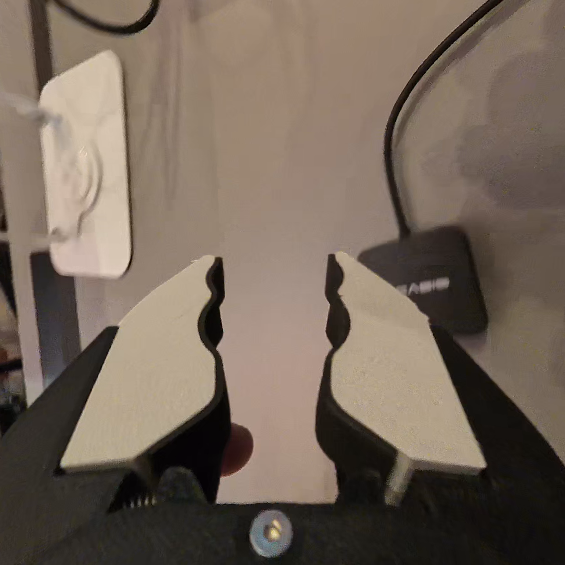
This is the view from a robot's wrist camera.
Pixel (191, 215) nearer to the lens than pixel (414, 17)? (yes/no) no
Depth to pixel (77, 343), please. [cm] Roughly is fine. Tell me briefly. That's 44 cm.
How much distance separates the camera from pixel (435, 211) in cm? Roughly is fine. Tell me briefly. Looks like 21 cm.
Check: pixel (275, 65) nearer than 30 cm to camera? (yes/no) yes
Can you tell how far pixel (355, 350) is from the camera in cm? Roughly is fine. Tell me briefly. Close to 8 cm.
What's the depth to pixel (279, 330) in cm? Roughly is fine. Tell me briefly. Pixel (279, 330) sits about 27 cm away.
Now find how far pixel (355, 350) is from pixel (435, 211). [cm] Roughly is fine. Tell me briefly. My estimate is 15 cm.
